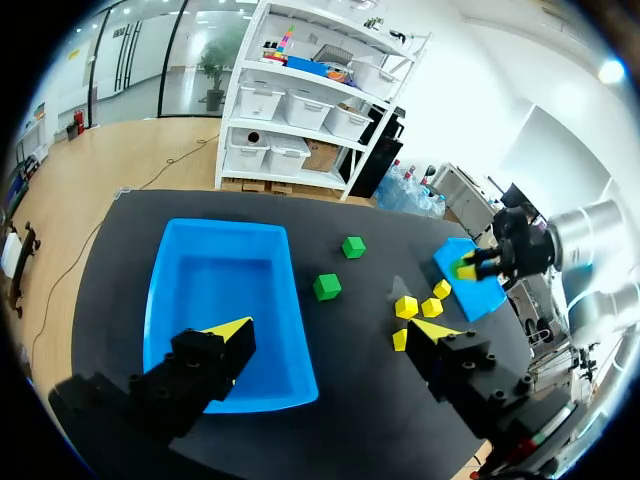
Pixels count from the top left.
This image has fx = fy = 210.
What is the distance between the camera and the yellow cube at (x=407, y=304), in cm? That's 34.5 cm.
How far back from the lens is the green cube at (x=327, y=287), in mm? 312 mm or so.
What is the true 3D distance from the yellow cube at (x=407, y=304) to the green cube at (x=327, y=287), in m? Roughly 0.151 m.
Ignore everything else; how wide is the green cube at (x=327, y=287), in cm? I'd estimate 4.0 cm.
